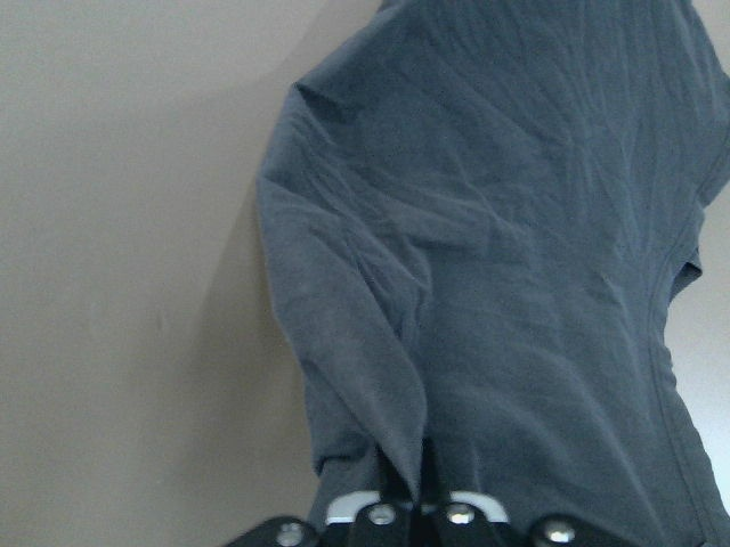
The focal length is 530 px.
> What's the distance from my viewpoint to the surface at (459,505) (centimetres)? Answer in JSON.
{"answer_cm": 11.0}
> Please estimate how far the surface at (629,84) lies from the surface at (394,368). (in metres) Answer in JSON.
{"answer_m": 0.335}
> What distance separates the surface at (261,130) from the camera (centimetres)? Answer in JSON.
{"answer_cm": 23.3}
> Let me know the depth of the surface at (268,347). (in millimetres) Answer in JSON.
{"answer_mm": 228}
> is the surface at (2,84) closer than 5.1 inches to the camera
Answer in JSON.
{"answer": false}
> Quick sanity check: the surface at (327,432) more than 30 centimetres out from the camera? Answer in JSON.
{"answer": false}
